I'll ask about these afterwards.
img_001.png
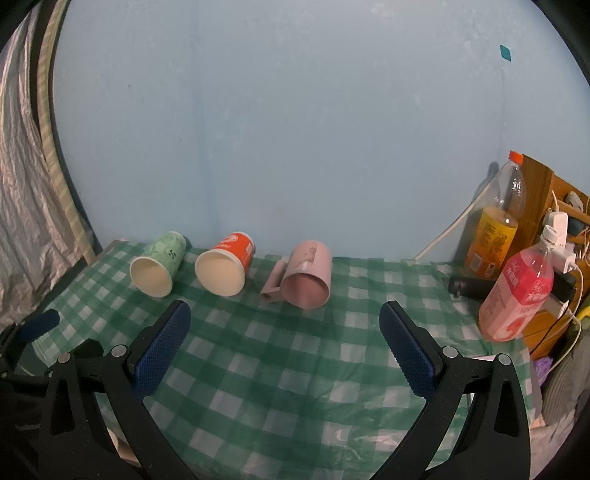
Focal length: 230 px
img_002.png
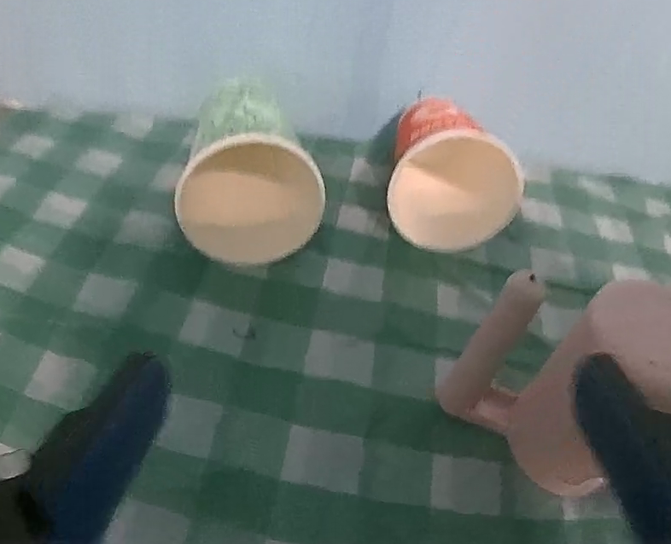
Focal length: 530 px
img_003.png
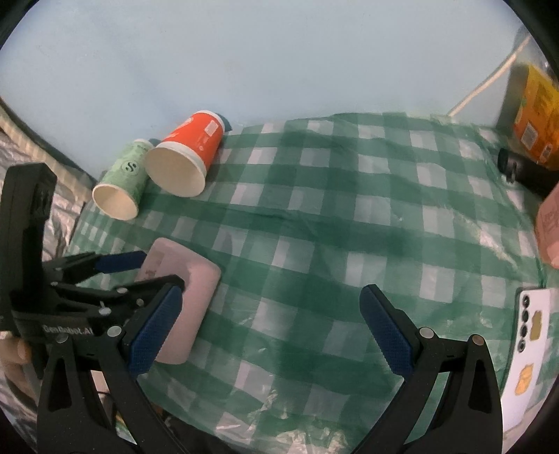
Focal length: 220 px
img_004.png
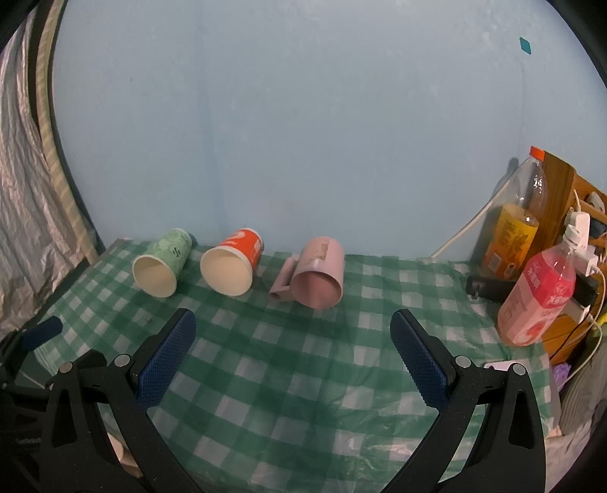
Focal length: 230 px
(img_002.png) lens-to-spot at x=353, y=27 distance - 37.2 centimeters
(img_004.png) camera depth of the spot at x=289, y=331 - 30.8 centimeters
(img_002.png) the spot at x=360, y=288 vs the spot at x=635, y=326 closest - the spot at x=635, y=326
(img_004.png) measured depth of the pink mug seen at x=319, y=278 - 35.0 centimeters
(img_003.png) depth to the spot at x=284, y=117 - 28.5 centimeters
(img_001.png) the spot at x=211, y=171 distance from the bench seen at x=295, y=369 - 35.7 centimeters
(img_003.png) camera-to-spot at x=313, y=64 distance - 20.0 centimeters
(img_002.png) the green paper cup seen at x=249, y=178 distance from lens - 32.9 centimeters
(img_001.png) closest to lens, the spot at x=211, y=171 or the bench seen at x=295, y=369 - the bench seen at x=295, y=369
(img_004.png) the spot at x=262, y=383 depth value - 24.3 centimeters
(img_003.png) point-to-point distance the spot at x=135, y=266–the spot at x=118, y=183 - 13.8 centimeters
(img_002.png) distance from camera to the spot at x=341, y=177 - 39.7 centimeters
